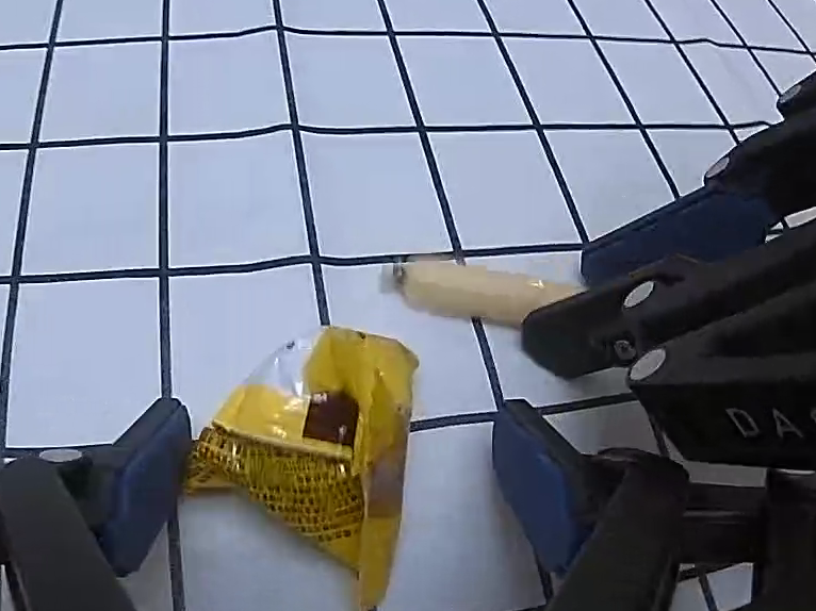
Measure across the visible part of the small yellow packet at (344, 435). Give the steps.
Physical size ~ 4.0 cm
Opposite edges: (286, 523), (404, 347)
Apparent size = sqrt((404 - 286)**2 + (523 - 347)**2) = 212 px
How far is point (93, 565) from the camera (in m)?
0.074
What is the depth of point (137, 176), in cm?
21.7
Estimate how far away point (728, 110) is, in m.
0.268
